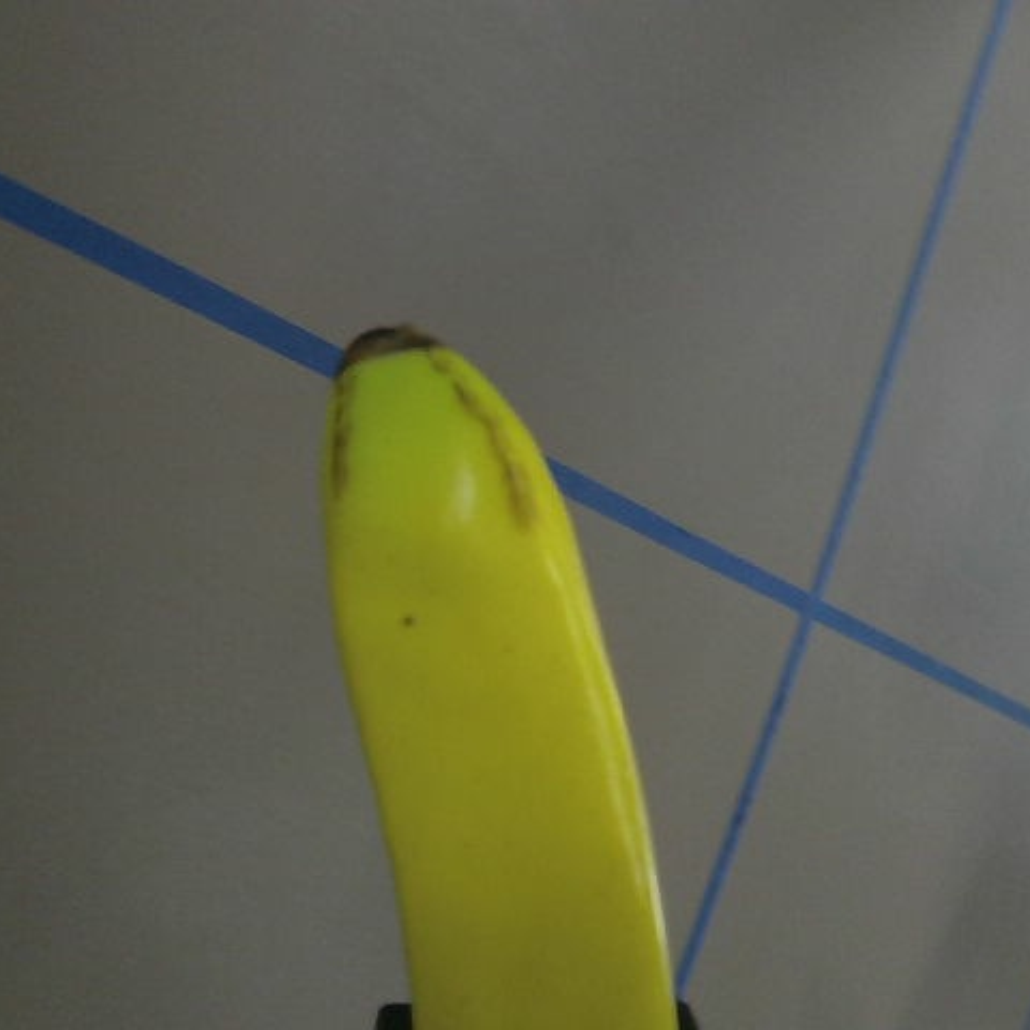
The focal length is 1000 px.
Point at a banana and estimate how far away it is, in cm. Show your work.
Location: (486, 698)
Endpoints: (356, 713), (607, 663)
Span in the image = √((607 - 356)² + (713 - 663)²) = 256 px
Real span ≈ 3.3 cm
Depth = focal length · real span / span in the image = 1000 · 3.3 / 256 = 12.9 cm
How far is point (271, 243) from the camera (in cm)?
28.9
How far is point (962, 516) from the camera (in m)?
0.530
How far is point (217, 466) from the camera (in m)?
0.292
